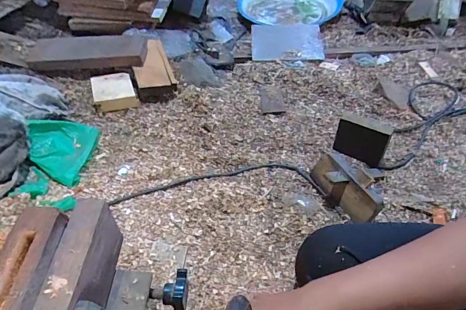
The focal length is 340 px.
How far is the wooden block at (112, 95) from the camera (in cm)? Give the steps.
Endpoints: (92, 97), (135, 90)
Actual span ~ 11.4 cm
Apparent span = sqrt((135 - 92)**2 + (97 - 90)**2) = 44 px
Distance = focal length * actual span / apparent span = 340 * 11.4 / 44 = 88.1 cm
